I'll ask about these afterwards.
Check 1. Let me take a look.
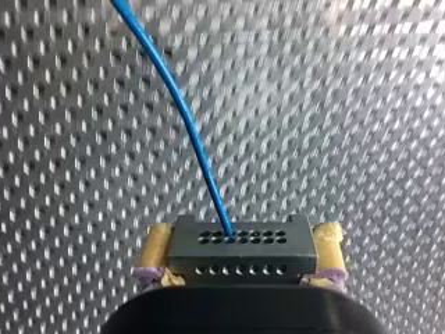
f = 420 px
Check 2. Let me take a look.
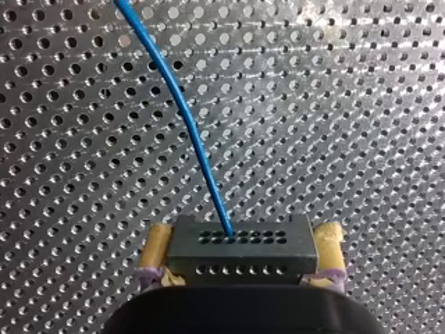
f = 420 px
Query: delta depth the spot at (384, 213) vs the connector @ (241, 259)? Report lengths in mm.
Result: Approx. 311 mm.
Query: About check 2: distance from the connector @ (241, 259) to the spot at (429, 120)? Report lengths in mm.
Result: Approx. 350 mm.
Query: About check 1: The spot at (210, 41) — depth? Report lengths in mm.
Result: Approx. 338 mm.
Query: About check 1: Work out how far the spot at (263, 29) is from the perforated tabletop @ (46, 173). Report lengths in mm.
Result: Approx. 214 mm.
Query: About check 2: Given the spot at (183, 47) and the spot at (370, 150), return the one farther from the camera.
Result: The spot at (370, 150).
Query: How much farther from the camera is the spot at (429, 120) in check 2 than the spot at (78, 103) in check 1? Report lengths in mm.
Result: 57 mm.
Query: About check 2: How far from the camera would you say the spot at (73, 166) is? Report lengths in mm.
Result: Approx. 363 mm.
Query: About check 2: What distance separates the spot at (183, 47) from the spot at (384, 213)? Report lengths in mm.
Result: Approx. 259 mm.
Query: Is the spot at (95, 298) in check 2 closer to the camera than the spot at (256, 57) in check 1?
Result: No.
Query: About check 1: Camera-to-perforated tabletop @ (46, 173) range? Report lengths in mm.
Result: Approx. 355 mm.
